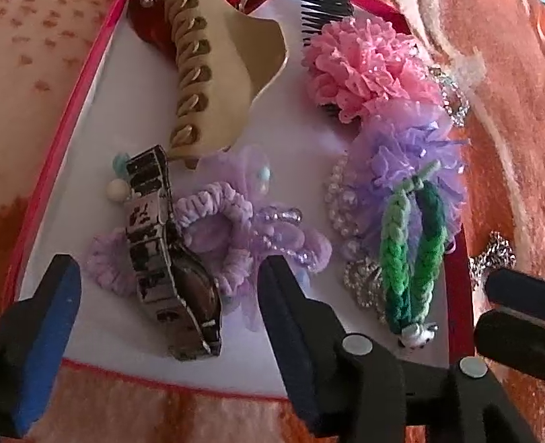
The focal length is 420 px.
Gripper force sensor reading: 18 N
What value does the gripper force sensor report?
The gripper force sensor reports 18 N.
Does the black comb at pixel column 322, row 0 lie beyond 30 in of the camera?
Nope.
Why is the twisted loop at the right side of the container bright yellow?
The twisted loop is not yellow; it is green.
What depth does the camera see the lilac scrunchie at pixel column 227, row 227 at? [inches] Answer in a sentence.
From the viewpoint of this photo, the lilac scrunchie at pixel column 227, row 227 is 6.0 in away.
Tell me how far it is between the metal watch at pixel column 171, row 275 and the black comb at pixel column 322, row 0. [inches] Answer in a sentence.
Between the metal watch at pixel column 171, row 275 and the black comb at pixel column 322, row 0, the distance is 9.3 in.
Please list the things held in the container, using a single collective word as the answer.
Accessories
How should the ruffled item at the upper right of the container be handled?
It should be grasped gently so that its delicate ruffles are not snagged or torn.
